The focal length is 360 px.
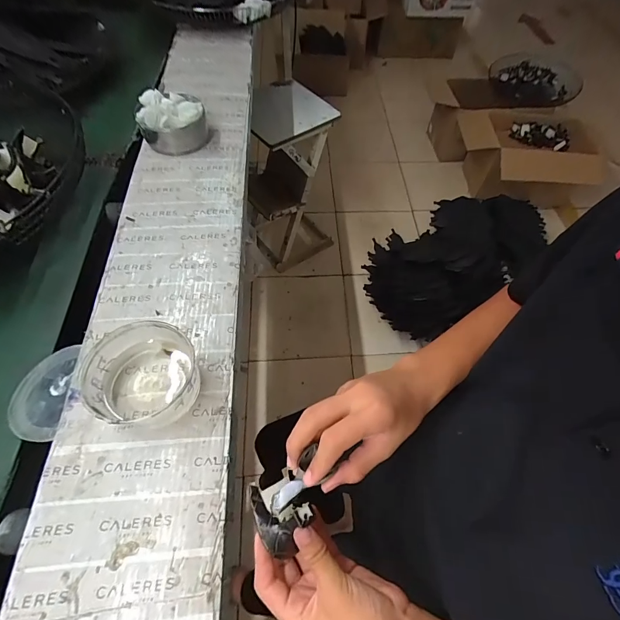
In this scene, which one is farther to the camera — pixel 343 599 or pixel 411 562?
pixel 411 562

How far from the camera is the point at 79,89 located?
0.821 meters

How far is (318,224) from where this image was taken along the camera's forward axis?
1.880 meters

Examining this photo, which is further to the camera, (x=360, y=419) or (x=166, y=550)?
(x=166, y=550)

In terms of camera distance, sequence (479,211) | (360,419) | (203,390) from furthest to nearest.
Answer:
(479,211), (203,390), (360,419)

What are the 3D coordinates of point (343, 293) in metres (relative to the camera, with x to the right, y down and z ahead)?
(0.153, -0.070, 1.546)

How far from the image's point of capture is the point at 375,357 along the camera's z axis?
1.410 m

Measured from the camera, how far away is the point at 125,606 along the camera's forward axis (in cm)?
35.1

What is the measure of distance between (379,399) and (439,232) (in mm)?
1562

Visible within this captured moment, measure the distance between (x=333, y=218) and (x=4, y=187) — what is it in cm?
146.5

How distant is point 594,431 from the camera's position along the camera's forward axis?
0.196 metres

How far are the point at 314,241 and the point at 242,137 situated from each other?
3.193ft

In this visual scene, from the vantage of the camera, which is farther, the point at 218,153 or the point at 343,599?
the point at 218,153

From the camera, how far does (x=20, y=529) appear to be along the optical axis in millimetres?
414

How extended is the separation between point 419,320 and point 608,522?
3.802 ft

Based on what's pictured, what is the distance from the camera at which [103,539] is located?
380 mm

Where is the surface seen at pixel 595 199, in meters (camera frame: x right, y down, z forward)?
(1.480, -0.571, 1.729)

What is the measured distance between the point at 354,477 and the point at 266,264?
1428mm

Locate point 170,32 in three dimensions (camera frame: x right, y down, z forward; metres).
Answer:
(-0.372, -0.753, 1.013)

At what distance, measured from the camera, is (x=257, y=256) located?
3.948ft

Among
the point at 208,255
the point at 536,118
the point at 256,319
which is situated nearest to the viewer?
the point at 208,255

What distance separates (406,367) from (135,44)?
1.247 m

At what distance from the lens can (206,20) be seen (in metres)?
0.956
